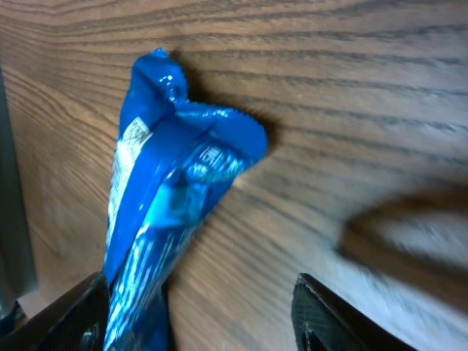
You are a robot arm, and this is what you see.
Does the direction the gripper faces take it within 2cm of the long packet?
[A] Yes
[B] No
[B] No

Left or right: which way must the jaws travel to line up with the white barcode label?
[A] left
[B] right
[A] left

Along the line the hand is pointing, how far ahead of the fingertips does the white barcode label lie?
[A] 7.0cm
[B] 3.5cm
[B] 3.5cm

